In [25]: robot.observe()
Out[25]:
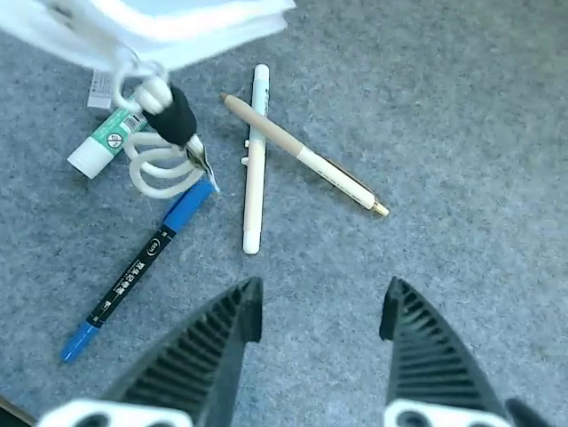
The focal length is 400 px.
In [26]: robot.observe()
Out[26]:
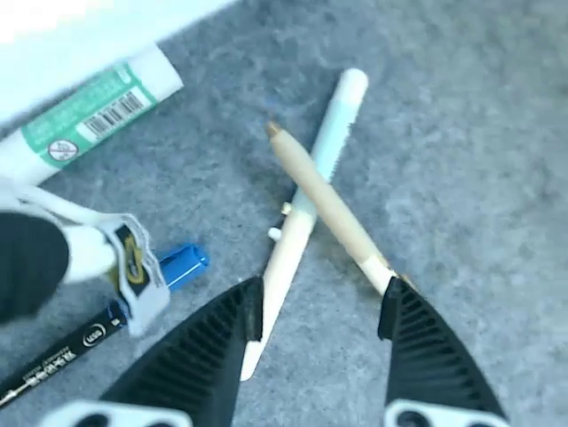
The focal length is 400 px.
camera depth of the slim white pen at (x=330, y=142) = 0.172 m
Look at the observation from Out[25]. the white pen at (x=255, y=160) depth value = 0.285 m
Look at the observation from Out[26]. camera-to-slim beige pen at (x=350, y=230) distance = 0.169 m
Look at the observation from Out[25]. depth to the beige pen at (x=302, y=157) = 0.283 m
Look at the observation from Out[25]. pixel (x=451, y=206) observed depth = 0.302 m
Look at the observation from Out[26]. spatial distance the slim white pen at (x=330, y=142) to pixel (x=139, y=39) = 0.089 m
